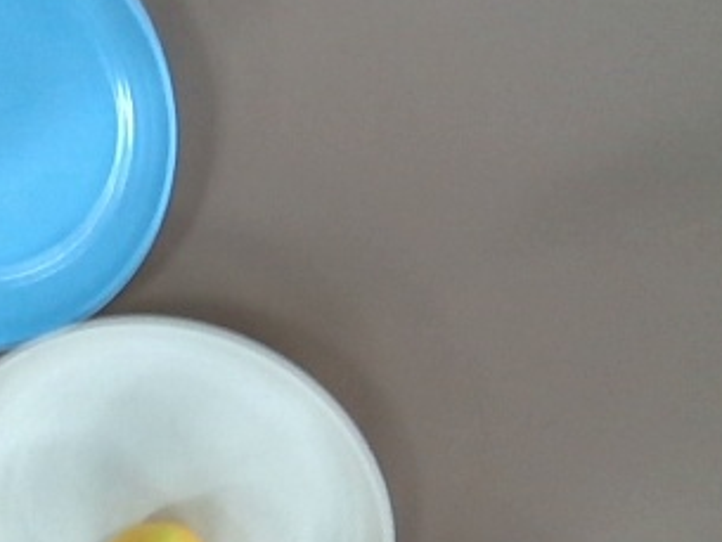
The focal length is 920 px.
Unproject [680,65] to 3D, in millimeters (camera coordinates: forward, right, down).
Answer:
(398, 130, -85)

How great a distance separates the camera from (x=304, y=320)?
1.379 feet

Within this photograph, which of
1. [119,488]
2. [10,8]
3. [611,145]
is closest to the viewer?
[10,8]

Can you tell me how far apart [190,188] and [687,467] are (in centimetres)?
26.2

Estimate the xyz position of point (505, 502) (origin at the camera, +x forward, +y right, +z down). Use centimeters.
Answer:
(44.9, 6.7, 11.0)

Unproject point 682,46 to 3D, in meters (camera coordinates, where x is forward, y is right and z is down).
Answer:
(0.396, 0.130, -0.092)

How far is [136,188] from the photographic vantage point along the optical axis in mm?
386

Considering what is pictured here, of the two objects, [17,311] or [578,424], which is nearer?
[17,311]

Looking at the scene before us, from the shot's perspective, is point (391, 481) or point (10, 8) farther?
point (391, 481)

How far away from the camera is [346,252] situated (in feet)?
1.355

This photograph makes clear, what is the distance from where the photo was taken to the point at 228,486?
17.09 inches

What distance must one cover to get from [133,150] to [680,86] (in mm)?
230

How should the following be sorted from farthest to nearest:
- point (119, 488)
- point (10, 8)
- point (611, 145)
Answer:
point (119, 488) > point (611, 145) > point (10, 8)

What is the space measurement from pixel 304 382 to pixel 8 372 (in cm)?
13.0

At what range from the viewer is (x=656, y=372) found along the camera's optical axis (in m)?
0.434

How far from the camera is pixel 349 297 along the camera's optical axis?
419 millimetres

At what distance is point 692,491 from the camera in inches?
17.67

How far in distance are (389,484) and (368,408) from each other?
40mm

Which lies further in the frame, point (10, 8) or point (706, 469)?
point (706, 469)

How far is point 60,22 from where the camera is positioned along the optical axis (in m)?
0.370

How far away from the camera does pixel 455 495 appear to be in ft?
1.466

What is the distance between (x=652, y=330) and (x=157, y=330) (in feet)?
0.721

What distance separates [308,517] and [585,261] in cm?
17.2
